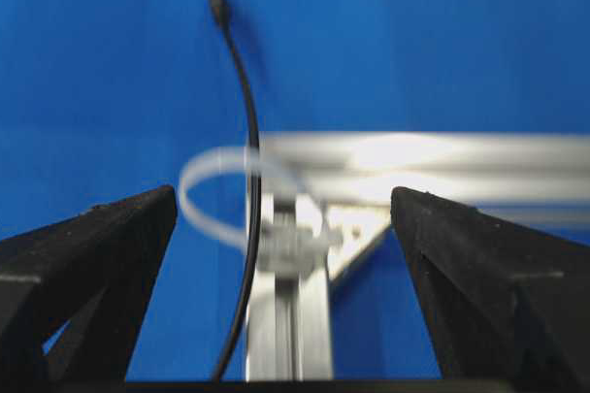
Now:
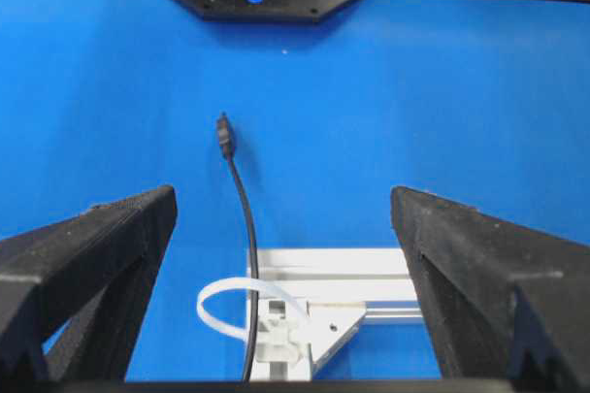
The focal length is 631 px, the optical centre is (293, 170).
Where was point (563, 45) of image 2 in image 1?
out of view
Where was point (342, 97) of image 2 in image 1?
out of view
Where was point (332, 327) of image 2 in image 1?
[353, 233]
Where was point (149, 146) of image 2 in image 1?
[123, 14]
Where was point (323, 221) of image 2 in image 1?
[339, 108]
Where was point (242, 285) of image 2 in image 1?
[239, 168]
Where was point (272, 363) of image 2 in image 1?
[277, 277]
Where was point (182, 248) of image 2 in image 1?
[163, 137]
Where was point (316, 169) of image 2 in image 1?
[331, 46]
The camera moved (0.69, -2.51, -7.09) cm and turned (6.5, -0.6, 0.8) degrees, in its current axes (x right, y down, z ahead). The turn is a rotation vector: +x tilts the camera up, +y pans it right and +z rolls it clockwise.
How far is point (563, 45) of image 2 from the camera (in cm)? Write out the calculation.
In image 1: out of view, so can't triangulate
Depth by eye ≈ 48.7 cm
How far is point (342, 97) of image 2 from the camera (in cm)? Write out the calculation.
In image 1: out of view, so can't triangulate
Depth by eye ≈ 43.2 cm
